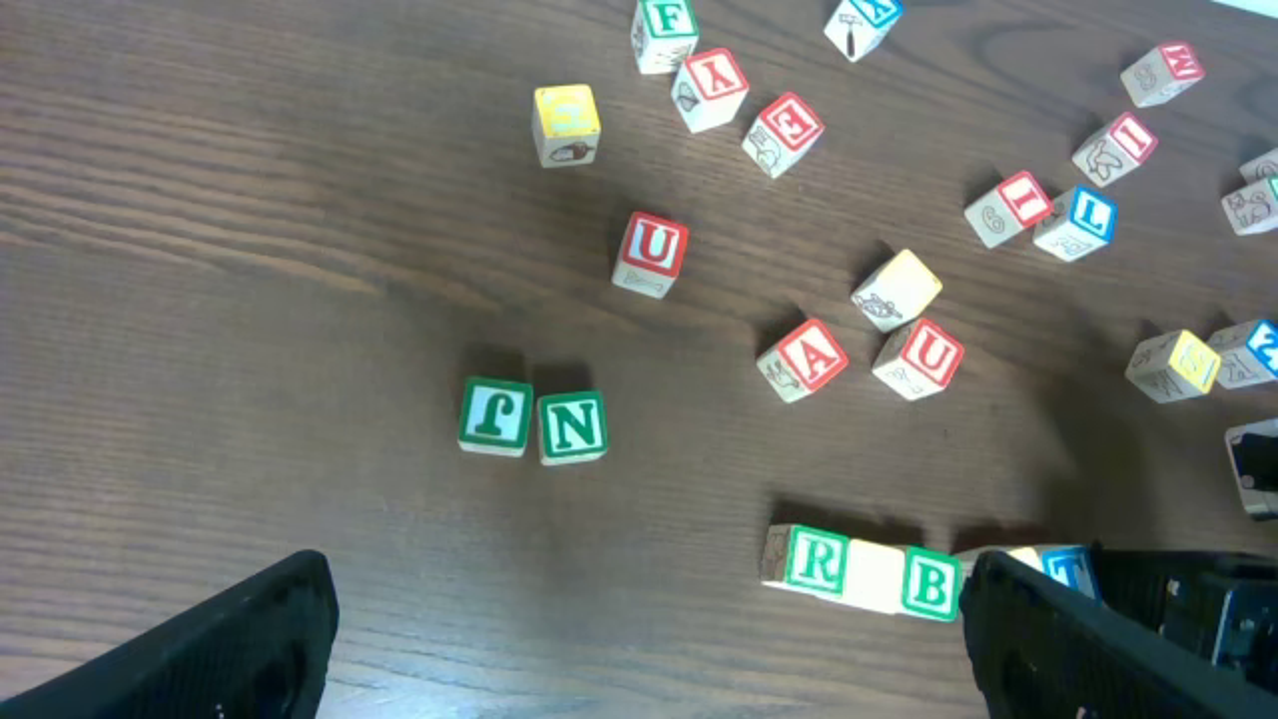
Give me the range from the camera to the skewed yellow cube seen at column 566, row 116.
About 0.339 m
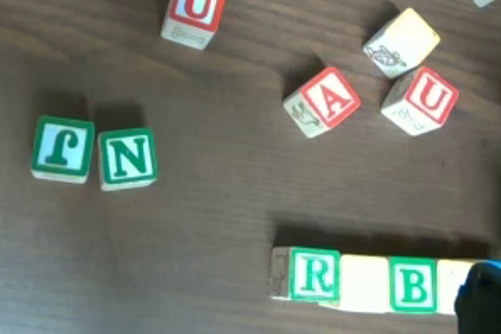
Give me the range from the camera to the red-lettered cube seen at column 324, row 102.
About 0.330 m
